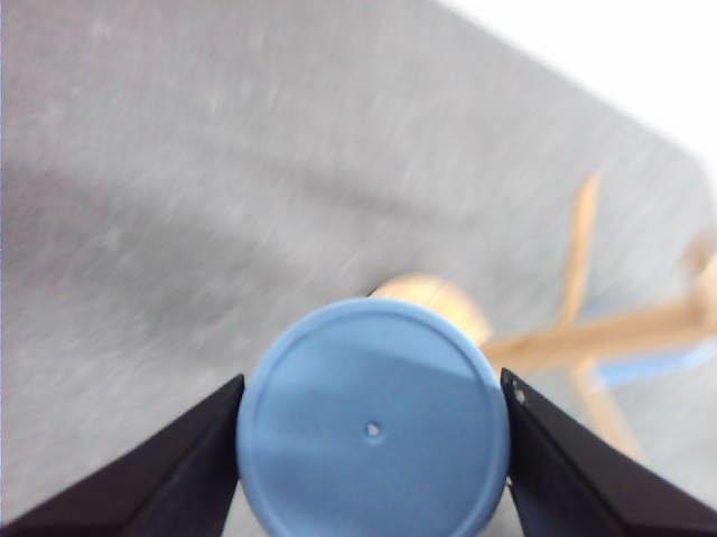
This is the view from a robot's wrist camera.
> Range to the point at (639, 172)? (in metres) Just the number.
0.726
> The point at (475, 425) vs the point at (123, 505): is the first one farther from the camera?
yep
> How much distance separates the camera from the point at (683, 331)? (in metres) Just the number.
0.238
